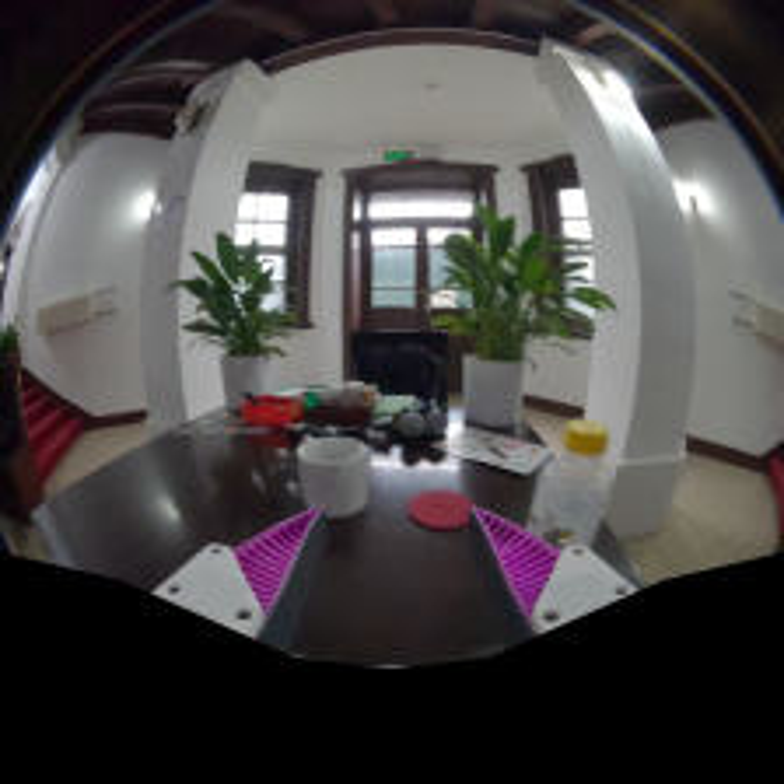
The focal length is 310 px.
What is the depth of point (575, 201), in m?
2.47
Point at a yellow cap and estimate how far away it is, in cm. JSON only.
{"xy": [586, 439], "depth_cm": 19.4}
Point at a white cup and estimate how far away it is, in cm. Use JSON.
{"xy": [334, 474], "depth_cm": 35.0}
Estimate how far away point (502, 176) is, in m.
2.80
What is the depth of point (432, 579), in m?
0.26
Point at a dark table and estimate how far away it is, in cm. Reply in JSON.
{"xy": [386, 589], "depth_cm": 24.7}
